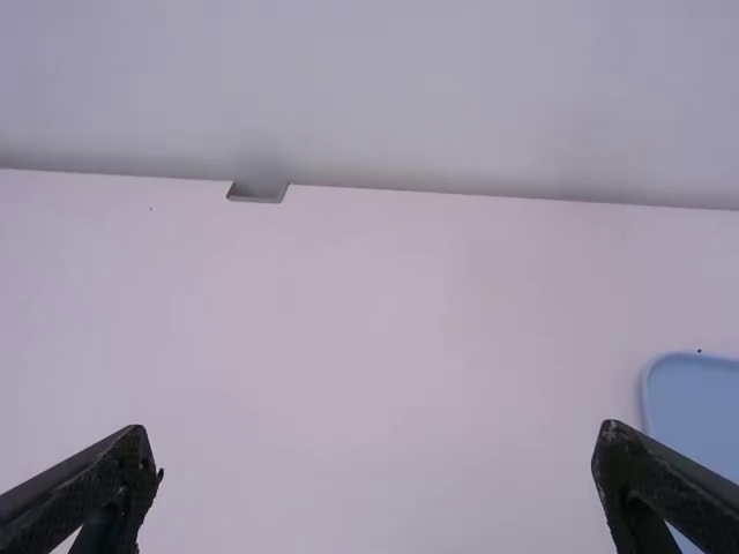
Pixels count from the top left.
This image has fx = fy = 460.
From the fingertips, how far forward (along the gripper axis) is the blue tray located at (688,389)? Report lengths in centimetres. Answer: 18.7
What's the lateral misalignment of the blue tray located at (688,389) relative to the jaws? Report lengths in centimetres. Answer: 22.7 right
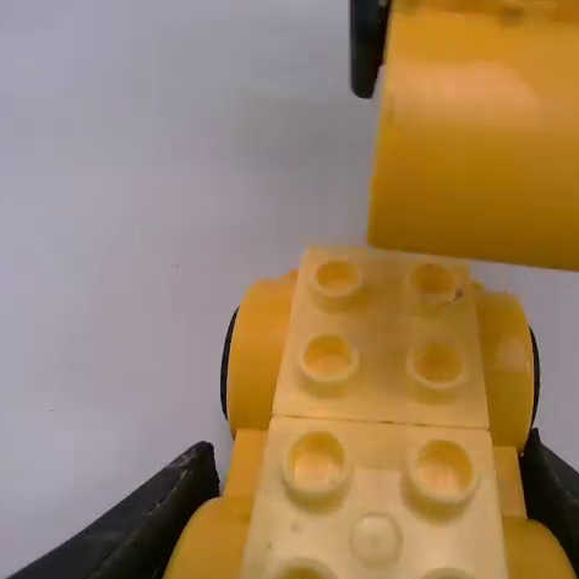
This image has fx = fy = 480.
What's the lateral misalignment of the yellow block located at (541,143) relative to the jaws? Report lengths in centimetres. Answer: 1.9 right
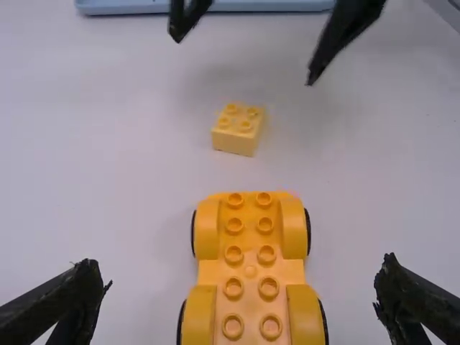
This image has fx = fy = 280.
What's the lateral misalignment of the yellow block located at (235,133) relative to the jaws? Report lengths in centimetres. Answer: 0.1 left
